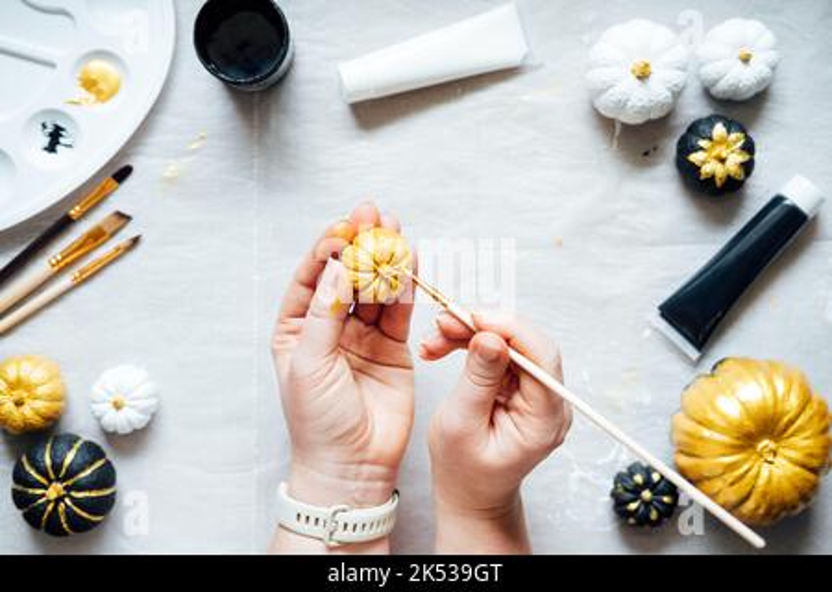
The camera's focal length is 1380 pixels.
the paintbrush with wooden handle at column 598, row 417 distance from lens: 72.8 cm
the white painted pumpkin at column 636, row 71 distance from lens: 82.9 cm
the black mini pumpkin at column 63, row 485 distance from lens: 82.1 cm
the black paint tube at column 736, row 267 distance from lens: 84.9 cm
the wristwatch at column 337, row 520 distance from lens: 79.3 cm
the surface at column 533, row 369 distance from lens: 74.9 cm
